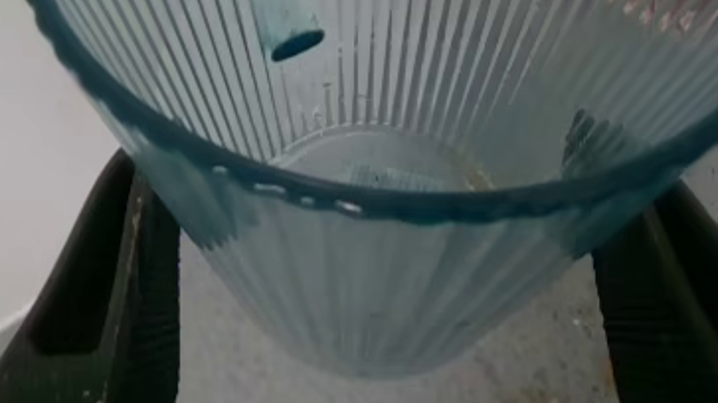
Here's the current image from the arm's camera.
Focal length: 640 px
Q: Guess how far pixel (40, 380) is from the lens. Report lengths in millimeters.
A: It's roughly 73 millimeters from the lens.
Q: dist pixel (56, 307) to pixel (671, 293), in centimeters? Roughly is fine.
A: Looks like 8 centimeters.
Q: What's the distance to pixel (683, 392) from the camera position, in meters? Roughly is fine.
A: Somewhere near 0.08 meters.
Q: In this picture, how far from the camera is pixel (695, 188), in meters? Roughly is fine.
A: 0.26 meters.
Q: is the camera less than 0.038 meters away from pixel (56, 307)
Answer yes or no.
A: No
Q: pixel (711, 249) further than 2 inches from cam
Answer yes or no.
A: Yes
